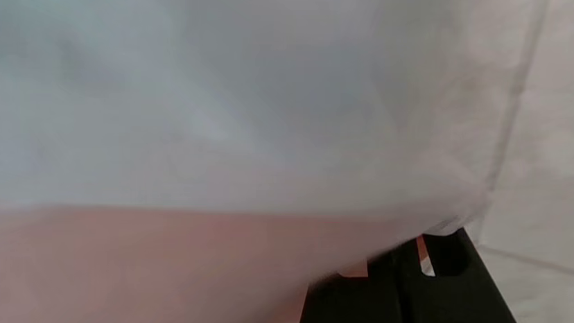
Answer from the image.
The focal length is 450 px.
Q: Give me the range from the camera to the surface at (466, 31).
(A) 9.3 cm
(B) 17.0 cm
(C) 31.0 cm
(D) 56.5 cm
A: (C)
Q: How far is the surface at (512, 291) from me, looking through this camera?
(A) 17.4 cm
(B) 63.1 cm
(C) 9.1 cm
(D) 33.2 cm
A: (D)
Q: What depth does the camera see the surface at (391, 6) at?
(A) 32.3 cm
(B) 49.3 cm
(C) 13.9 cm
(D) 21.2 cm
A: (A)
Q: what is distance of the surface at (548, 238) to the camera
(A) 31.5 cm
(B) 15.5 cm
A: (A)
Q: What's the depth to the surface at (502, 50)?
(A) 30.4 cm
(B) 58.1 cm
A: (A)
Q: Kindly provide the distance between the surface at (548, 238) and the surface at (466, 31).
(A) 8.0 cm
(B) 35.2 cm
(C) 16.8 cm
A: (C)
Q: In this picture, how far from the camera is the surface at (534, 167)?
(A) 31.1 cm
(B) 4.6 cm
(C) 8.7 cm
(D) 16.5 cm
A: (A)
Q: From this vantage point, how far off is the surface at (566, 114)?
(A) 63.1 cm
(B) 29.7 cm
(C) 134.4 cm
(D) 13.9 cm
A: (B)
